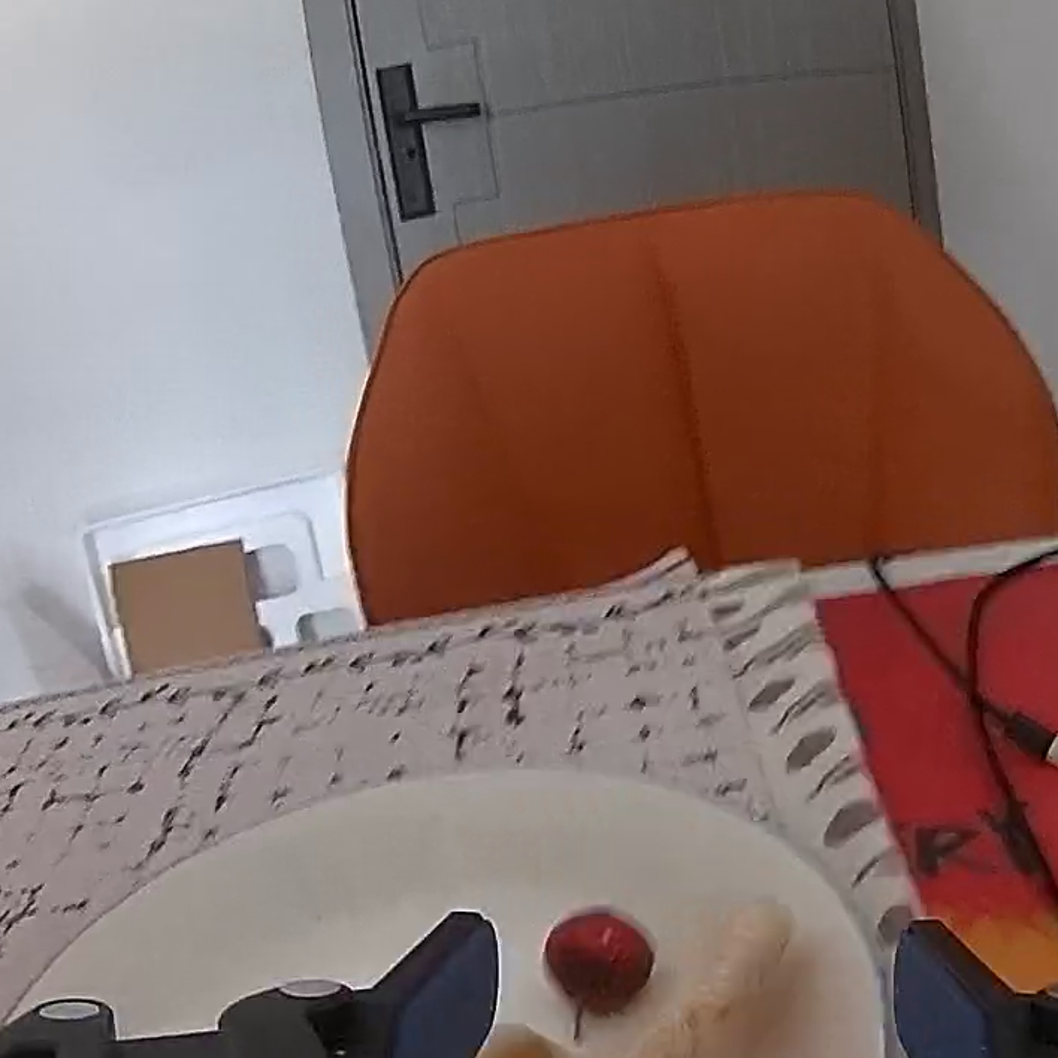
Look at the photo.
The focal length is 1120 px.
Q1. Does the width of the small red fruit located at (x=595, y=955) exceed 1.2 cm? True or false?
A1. True

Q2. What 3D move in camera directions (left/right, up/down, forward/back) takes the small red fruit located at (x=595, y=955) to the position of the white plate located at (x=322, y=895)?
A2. 7.7 cm to the left / 0.4 cm up / 3.6 cm forward

